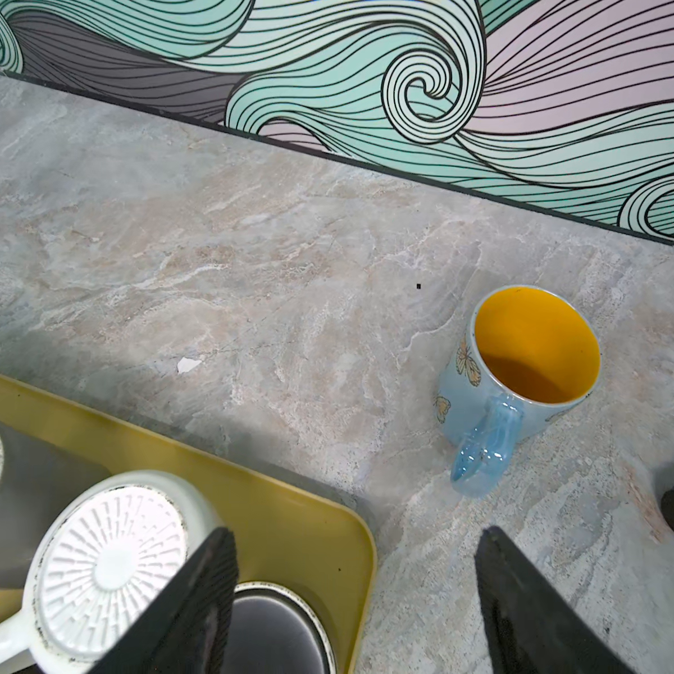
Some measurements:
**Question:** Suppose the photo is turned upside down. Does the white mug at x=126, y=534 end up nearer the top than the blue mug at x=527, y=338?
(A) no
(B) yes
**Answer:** B

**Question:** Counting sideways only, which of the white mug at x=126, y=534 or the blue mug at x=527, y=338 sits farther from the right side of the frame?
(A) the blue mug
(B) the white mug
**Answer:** B

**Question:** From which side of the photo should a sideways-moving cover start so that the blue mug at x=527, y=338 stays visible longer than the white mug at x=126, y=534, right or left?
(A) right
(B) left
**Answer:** B

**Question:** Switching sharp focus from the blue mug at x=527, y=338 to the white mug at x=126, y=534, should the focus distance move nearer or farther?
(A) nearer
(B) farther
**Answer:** A

